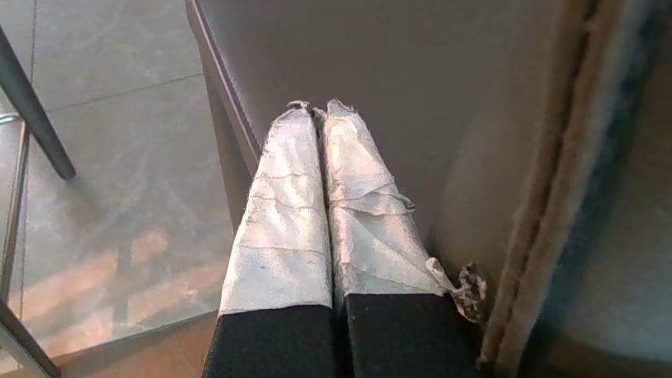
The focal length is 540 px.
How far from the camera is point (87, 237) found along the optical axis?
3.022ft

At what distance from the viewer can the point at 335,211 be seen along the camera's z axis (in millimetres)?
99

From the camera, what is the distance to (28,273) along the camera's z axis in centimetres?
86.7

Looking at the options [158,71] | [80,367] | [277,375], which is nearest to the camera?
[277,375]

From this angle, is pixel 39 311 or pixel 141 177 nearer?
pixel 39 311

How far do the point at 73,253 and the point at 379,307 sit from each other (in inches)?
37.22

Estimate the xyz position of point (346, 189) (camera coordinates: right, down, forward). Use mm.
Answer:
(2, 0, 103)

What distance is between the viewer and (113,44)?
1298mm

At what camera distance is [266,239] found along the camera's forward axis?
0.093m

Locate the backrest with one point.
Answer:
(645, 138)

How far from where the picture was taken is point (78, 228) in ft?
3.053

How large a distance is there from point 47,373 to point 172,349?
179mm

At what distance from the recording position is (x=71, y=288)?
85.3 centimetres

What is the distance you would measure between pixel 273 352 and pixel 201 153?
3.357ft

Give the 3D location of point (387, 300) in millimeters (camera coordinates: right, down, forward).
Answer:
(8, 17, 84)

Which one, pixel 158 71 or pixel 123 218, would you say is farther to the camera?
pixel 158 71

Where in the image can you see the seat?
(381, 15)

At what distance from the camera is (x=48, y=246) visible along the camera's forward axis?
2.969 ft

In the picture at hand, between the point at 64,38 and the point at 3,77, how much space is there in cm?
61.9
